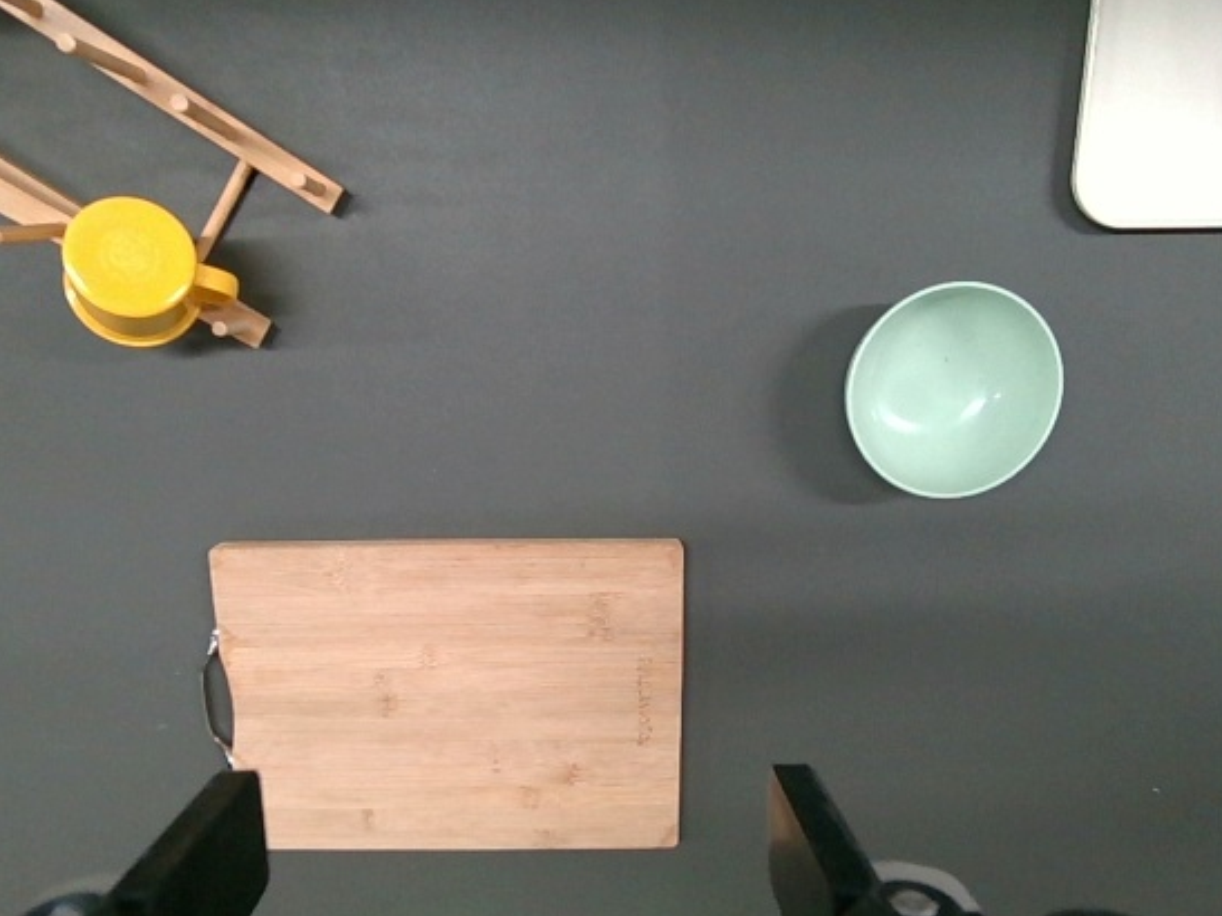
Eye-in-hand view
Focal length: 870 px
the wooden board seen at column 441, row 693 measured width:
324 millimetres
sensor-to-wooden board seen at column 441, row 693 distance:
625 millimetres
